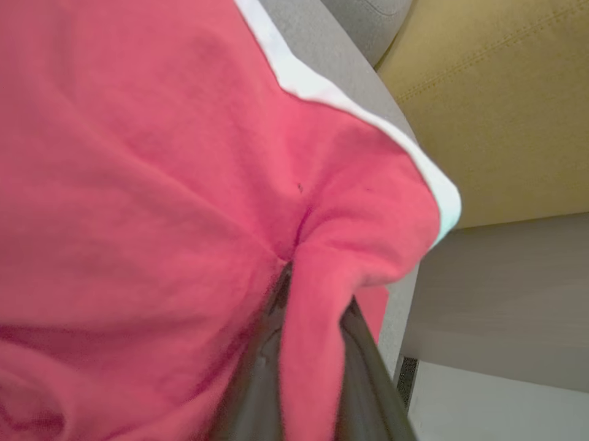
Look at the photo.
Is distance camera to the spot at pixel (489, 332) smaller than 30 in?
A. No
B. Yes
B

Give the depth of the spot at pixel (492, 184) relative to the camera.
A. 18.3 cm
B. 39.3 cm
B

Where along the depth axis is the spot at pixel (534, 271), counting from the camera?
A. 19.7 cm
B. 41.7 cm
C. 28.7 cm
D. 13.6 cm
B

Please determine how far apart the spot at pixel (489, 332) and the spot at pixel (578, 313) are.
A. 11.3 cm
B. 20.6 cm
A

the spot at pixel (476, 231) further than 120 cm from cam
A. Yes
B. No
B

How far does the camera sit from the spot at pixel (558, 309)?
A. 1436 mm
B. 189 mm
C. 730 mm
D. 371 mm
D

